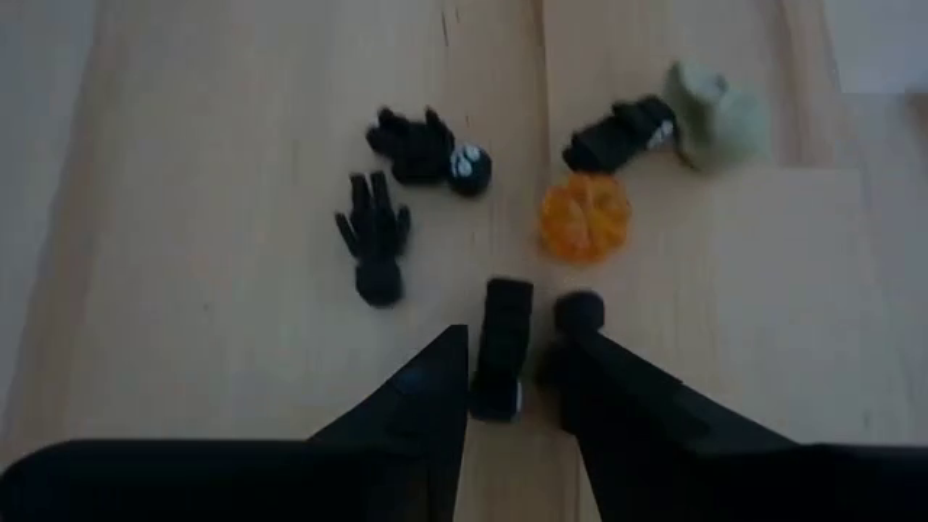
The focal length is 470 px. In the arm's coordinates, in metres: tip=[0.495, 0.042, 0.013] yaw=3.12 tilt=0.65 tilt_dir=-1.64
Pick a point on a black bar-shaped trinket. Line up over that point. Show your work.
Black bar-shaped trinket: pixel (502, 326)
Where the gripper would land: (508, 348)
Offset right in the picture: about -0.002 m
Offset up in the picture: about 0.005 m
Picture right, in the arm's axes = (cos(yaw), sin(yaw)) = (cos(3.12), sin(3.12)) = (-1.000, 0.022)
Picture up, in the arm's axes = (-sin(yaw), cos(yaw)) = (-0.022, -1.000)
Move = offset right * picture right + offset up * picture up = -0.002 * (-1.000, 0.022) + 0.005 * (-0.022, -1.000) = (0.002, -0.005) m
New position = tip + move = (0.495, 0.042) + (0.002, -0.005) = (0.497, 0.037) m
Length of the move = sqrt(0.002^2 + (-0.005)^2) = 0.005 m
Lined up before the move (within 0.02 m)? 0.005 < 0.02, so yes
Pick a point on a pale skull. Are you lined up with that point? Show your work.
Pale skull: pixel (718, 118)
Where the gripper would land: (508, 348)
Offset right in the picture: about 0.056 m
Offset up in the picture: about 0.060 m
Picture right, in the arm's axes = (cos(yaw), sin(yaw)) = (cos(3.12), sin(3.12)) = (-1.000, 0.022)
Picture up, in the arm's axes = (-sin(yaw), cos(yaw)) = (-0.022, -1.000)
Move = offset right * picture right + offset up * picture up = 0.056 * (-1.000, 0.022) + 0.060 * (-0.022, -1.000) = (-0.057, -0.059) m
New position = tip + move = (0.495, 0.042) + (-0.057, -0.059) = (0.438, -0.017) m
Length of the move = sqrt((-0.057)^2 + (-0.059)^2) = 0.082 m
Lined up (within 0.02 m)? 0.082 >= 0.02, so no
